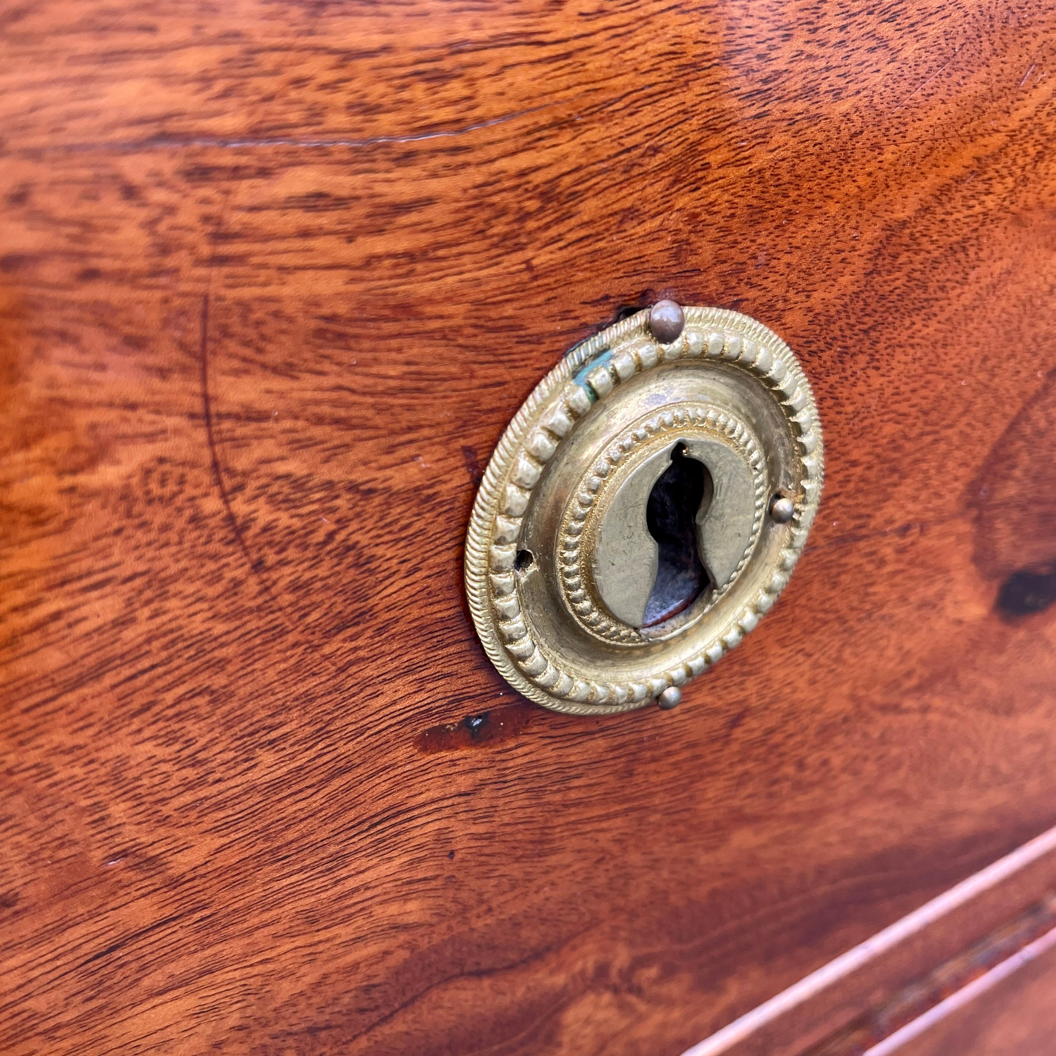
> Pixel column 326, row 422 closer than 3 in to the lens?
No.
> Depth estimate for the dark keyhole opening seen at column 676, row 536, please. (Unit: inches)
6.1
> is the oval escutcheon plate seen at column 643, row 509 closer than 3 in to the camera
No.
> Find out if pixel column 302, row 637 is farther than 10 in from the camera
No.
> Find the depth of pixel column 507, row 781. (Unit: inches)
6.3
> Work out how far pixel column 543, row 895 is from the camera's viewpoint. (Unit: inches)
6.7
